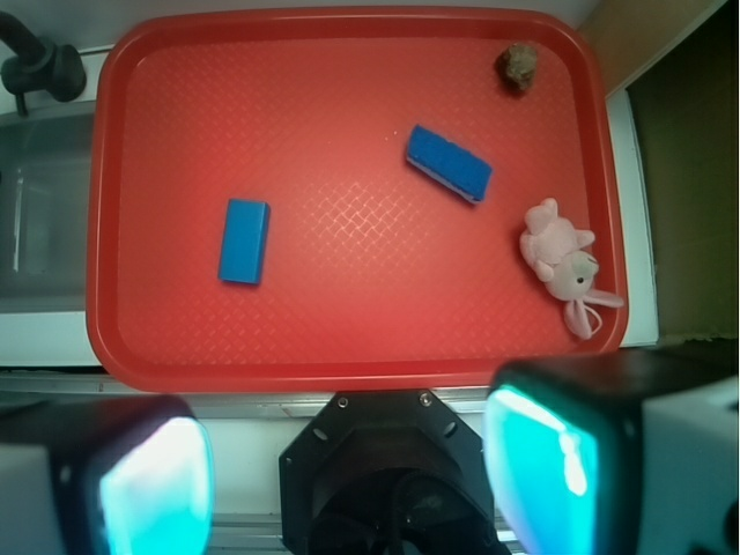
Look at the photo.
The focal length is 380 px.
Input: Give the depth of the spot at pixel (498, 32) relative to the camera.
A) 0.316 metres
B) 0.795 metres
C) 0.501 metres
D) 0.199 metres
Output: A
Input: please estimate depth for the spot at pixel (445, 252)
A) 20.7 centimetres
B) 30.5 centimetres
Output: B
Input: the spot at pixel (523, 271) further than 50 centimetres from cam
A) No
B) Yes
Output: A
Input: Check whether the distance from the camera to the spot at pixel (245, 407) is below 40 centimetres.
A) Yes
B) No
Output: A
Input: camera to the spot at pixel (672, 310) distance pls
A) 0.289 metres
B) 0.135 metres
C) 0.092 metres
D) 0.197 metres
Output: A
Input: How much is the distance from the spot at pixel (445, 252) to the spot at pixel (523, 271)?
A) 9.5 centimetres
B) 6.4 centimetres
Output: B
